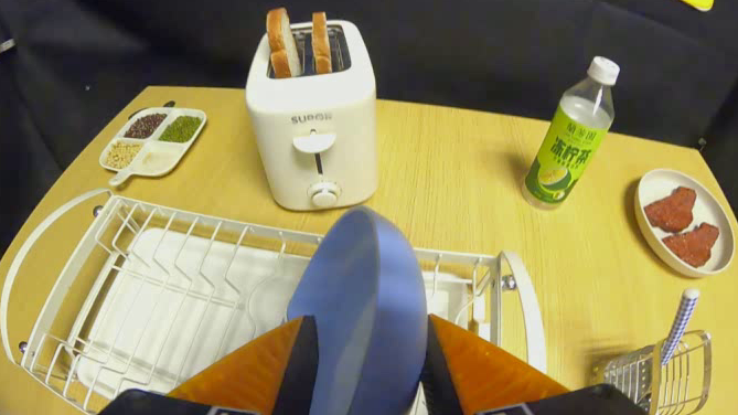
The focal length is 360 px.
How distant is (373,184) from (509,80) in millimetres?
370

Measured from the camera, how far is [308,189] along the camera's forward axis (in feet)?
1.221

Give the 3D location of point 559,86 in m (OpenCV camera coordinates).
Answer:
(0.355, -0.249, 0.566)

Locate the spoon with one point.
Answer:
(680, 325)

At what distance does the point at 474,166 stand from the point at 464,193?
0.194ft

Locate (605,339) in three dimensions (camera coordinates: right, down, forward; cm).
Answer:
(24.3, 16.5, 29.5)

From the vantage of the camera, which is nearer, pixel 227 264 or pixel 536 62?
pixel 227 264

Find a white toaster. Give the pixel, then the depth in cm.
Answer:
(312, 124), 30.7 cm

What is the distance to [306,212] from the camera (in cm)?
41.4

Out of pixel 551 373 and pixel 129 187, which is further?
pixel 129 187

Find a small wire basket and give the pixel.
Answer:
(654, 381)

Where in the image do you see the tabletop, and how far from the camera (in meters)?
[451, 173], 0.456 meters

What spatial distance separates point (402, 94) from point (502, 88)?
0.185 m

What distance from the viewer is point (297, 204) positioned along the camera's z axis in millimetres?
396

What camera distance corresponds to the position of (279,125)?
30.6 cm

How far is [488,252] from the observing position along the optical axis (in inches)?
14.82

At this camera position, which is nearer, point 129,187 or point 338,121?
point 338,121

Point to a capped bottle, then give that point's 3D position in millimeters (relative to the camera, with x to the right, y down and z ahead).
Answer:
(569, 140), at (208, -75, 328)

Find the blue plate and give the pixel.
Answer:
[363,316]

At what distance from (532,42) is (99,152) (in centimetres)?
76.9

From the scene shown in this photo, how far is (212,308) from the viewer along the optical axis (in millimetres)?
327

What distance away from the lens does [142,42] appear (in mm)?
546

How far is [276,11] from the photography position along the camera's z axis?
12.90 inches
